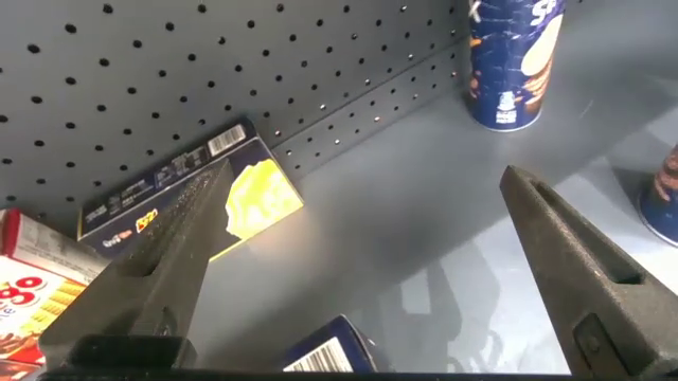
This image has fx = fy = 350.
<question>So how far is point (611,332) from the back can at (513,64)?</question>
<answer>263 millimetres</answer>
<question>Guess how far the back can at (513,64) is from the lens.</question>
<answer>280 millimetres</answer>
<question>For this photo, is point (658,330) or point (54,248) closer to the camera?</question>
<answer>Point (658,330)</answer>
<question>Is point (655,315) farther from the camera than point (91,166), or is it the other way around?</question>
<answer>Point (91,166)</answer>
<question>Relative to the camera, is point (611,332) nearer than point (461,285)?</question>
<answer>Yes</answer>
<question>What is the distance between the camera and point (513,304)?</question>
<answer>257 millimetres</answer>
